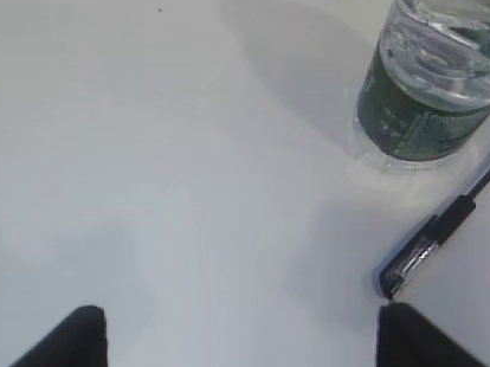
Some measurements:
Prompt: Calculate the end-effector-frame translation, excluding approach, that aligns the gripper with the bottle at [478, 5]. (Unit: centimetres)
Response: Adjust 8.0cm to the right and 6.1cm up.

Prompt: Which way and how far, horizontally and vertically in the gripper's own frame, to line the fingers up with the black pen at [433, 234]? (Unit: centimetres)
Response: Move the gripper 10.1cm to the right and 5.5cm down.

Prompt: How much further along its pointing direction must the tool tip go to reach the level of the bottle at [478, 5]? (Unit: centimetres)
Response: About 10.4cm.

